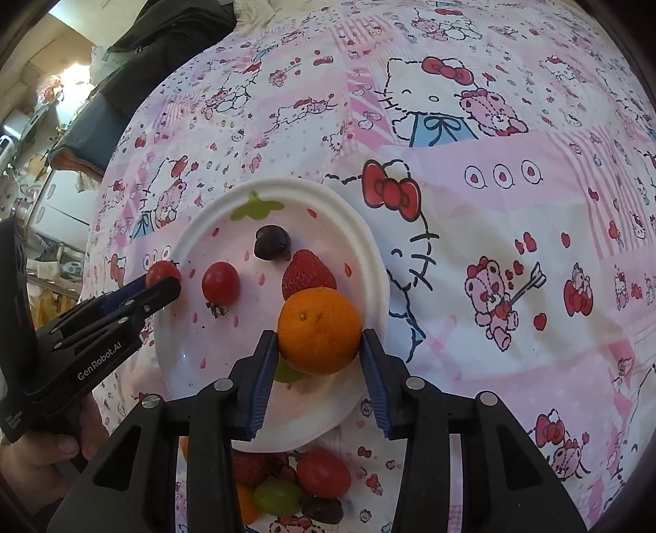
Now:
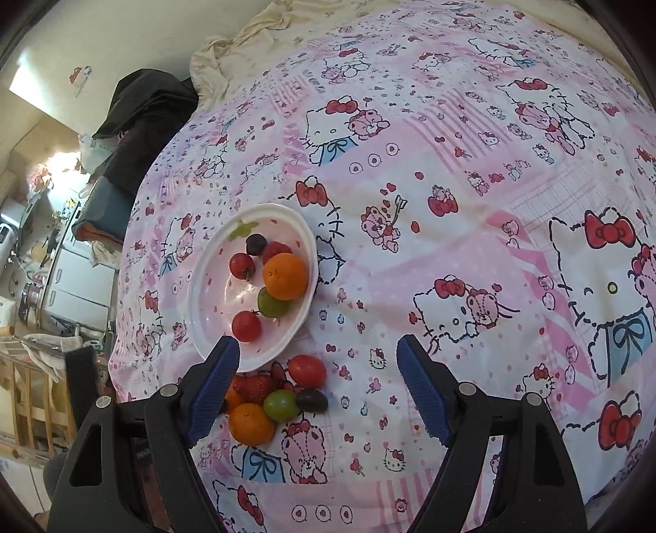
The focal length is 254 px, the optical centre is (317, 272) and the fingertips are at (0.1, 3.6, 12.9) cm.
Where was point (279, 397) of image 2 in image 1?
[277, 486]
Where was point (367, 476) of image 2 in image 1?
out of view
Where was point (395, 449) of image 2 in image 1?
out of view
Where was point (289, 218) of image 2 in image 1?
[340, 218]
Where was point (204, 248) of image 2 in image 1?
[193, 219]
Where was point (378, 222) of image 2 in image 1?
[492, 289]
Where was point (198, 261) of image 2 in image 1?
[181, 236]
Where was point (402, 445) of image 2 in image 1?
out of view
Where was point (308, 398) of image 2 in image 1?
[319, 509]
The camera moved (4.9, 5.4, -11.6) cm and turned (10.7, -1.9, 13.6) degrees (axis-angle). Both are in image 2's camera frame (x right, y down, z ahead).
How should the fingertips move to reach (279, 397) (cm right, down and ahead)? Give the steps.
Match in image 1: (277, 486)
Lens distortion: too large to triangulate
Estimated depth ~ 20.2 cm
Right of the camera ~ -3.4 cm
Down from the camera ~ 11.0 cm
From the fingertips = (right, down, depth) - fingertips = (-3.4, 11.0, 20.2) - (0.1, 3.6, 12.9) = (-3.5, 7.4, 7.3) cm
If I closed now, would that point be between the fingertips? no
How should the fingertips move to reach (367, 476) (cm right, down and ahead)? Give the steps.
Match in image 1: out of view, so can't triangulate
Estimated depth ~ 14.0 cm
Right of the camera ~ 3.7 cm
Down from the camera ~ 15.2 cm
From the fingertips = (right, down, depth) - fingertips = (3.7, 15.2, 14.0) - (0.1, 3.6, 12.9) = (3.6, 11.6, 1.1) cm
If I closed now, would that point be between the fingertips? no
